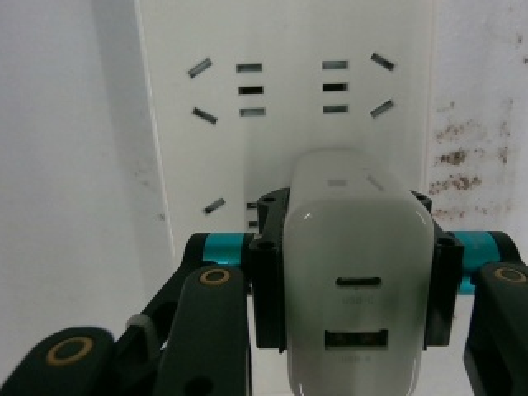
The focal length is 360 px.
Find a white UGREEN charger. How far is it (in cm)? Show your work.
Pixel: (358, 243)
Edges: (284, 273), (429, 273)
Apparent span = 429 - 284 = 145 px
Actual span ~ 2.9 cm
Depth = focal length * actual span / apparent span = 360 * 2.9 / 145 = 7.2 cm
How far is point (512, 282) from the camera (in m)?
0.069
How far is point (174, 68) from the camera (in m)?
0.103
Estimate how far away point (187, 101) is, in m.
0.106
